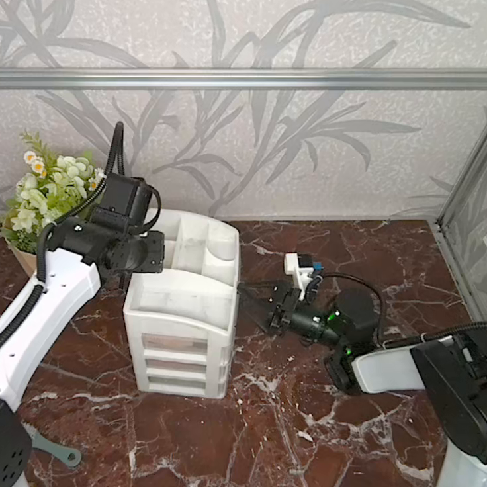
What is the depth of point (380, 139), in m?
1.10
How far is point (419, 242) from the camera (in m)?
1.20
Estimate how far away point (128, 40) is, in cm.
92.4
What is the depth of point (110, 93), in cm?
101.3
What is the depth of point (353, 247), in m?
1.18
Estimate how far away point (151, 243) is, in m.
0.75
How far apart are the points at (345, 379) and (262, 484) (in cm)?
24.2
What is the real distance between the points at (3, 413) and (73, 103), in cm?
75.9
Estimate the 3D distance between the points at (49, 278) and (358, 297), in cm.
46.8
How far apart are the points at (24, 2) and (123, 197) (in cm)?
50.0
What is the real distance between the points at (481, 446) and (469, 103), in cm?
80.3
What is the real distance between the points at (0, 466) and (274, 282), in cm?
49.0
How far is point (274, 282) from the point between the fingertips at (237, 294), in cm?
8.4
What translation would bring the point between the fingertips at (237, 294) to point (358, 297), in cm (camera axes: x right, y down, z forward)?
17.8, -0.2, -10.7
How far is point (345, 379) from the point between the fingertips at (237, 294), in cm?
22.6
